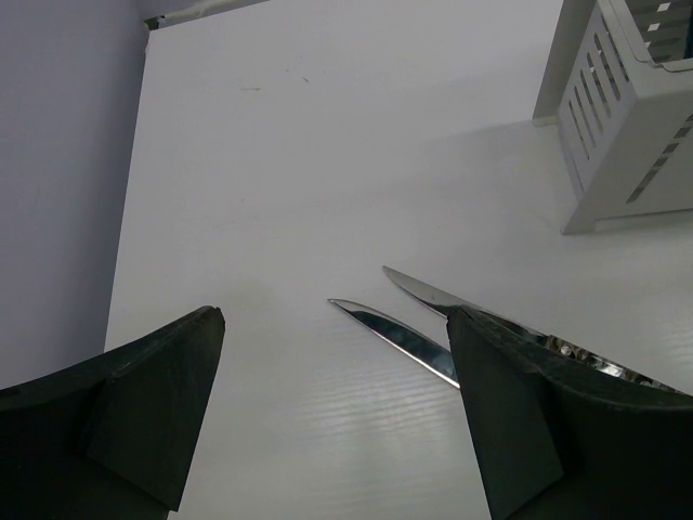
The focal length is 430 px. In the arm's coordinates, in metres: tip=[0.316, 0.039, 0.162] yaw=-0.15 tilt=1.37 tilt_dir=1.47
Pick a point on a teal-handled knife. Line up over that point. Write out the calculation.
Teal-handled knife: pixel (407, 340)
Going straight down, the gripper lands at: (387, 390)
Error right in the image: about 0.015 m
Error up in the image: about 0.032 m
Image right, in the arm's axes = (cos(yaw), sin(yaw)) = (cos(-0.15), sin(-0.15)) = (0.989, -0.149)
Image up, in the arm's axes = (-sin(yaw), cos(yaw)) = (0.149, 0.989)
Move = error right * image right + error up * image up = 0.015 * (0.989, -0.149) + 0.032 * (0.149, 0.989) = (0.020, 0.029) m
New position = tip + move = (0.316, 0.039) + (0.020, 0.029) = (0.336, 0.068) m
Distance to move = sqrt(0.020^2 + 0.029^2) = 0.035 m
Lined up before the move (within 0.02 m)? 0.035 >= 0.02, so no
